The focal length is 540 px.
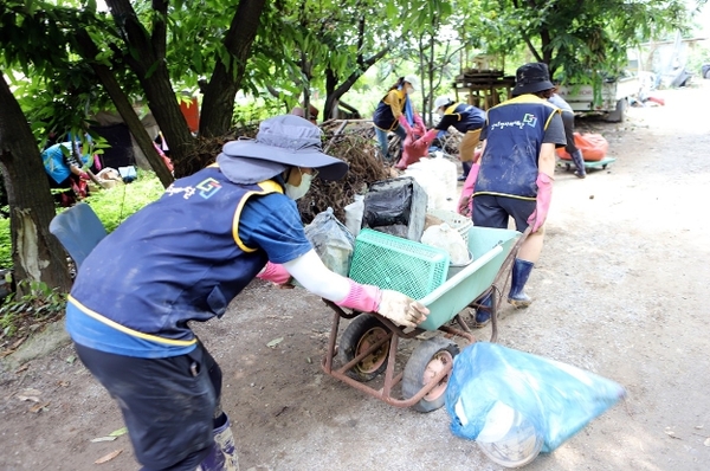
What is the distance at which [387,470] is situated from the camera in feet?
8.80

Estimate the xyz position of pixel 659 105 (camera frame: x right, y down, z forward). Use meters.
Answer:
(8.54, -3.63, 15.03)

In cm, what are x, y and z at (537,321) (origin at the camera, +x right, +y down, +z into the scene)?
(139, 65, 409)

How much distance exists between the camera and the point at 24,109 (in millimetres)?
4348

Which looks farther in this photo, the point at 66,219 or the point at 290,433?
the point at 290,433

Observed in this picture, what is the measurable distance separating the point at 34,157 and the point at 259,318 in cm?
213

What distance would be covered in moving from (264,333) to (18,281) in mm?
2094

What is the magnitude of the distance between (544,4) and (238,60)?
8907mm

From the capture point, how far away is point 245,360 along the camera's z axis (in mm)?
3779

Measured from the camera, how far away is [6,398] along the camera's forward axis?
11.6ft

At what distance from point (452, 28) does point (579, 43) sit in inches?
97.8

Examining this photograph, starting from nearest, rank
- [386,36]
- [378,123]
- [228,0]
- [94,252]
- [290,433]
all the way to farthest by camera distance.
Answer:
[94,252] → [290,433] → [228,0] → [378,123] → [386,36]

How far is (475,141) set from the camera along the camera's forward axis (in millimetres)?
6543

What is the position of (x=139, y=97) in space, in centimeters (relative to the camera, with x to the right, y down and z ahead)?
(-197, -126, 490)

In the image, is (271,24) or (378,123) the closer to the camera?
(271,24)

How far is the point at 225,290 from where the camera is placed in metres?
1.94

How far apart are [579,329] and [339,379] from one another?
6.23 ft

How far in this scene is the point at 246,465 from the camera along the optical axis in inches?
110

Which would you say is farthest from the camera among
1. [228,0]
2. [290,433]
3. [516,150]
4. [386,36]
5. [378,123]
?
[386,36]

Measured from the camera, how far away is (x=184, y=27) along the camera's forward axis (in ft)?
13.6

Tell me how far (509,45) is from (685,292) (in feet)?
29.4

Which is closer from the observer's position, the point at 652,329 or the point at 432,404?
the point at 432,404

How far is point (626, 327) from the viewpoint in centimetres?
393
